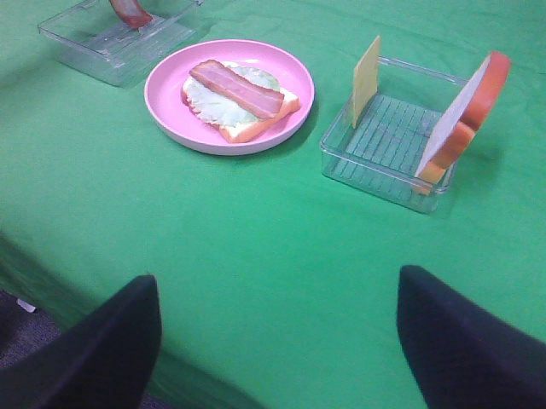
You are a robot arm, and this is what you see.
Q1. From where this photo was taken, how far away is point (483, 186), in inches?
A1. Approximately 18.4 in.

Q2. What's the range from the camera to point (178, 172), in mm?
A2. Approximately 466 mm.

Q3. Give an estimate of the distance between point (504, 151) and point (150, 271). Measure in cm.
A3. Approximately 41.8 cm.

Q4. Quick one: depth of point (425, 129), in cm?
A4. Approximately 52.4 cm.

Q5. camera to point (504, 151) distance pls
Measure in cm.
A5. Approximately 50.5 cm.

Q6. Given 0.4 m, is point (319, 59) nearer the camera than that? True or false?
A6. False.

